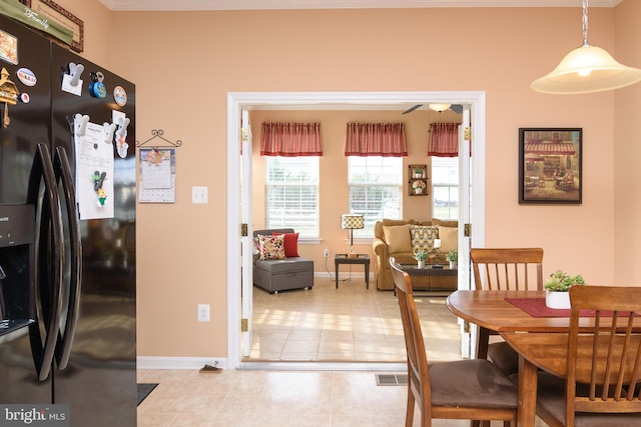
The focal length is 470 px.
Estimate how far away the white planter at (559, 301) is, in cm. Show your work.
Edges: (545, 300), (569, 300)
Actual size ≈ 11.4 cm
Size in pixels = 569 − 545 = 24 px
Distance = focal length × actual size ÷ size in pixels = 470 × 11.4 ÷ 24 = 223.2 cm
